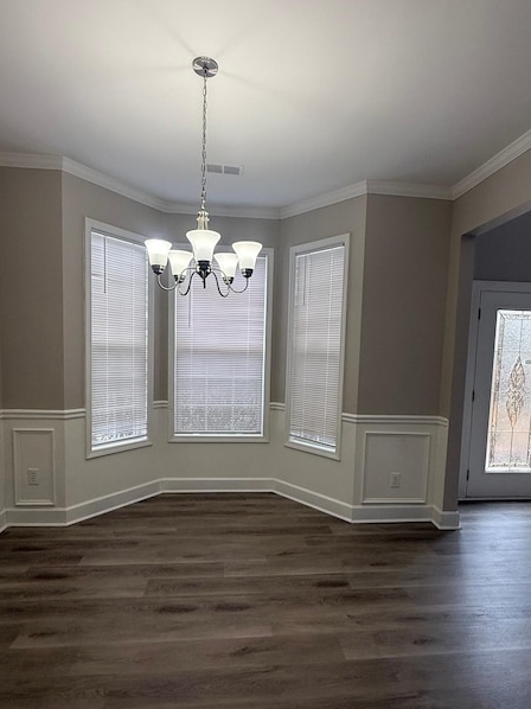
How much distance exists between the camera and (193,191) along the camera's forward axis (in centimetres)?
408

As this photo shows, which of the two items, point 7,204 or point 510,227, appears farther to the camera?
point 510,227

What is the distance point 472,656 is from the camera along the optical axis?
6.69ft

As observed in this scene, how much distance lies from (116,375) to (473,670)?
11.2ft

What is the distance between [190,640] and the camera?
6.95ft

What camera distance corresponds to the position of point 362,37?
207 cm

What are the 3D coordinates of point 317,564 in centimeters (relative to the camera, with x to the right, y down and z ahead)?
(37, 153, 295)

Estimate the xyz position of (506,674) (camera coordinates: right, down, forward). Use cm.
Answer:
(117, 156, 192)

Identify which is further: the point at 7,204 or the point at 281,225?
the point at 281,225

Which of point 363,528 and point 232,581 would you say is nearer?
point 232,581

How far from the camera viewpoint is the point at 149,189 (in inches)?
161

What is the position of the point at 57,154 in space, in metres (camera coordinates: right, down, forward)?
(-1.60, -1.51, 3.45)

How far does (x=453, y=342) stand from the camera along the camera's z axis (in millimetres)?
3646

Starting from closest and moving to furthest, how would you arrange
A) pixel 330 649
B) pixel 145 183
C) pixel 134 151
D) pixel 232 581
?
1. pixel 330 649
2. pixel 232 581
3. pixel 134 151
4. pixel 145 183

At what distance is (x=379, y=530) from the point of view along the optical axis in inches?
141

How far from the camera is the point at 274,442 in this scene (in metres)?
4.52

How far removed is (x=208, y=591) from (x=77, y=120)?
3.13m

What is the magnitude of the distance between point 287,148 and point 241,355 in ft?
6.61

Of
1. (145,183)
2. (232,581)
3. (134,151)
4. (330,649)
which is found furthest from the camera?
(145,183)

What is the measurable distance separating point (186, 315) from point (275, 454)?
173cm

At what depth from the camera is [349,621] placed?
2298 millimetres

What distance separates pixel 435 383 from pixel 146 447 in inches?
112

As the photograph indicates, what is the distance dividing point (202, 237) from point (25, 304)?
1.95 m
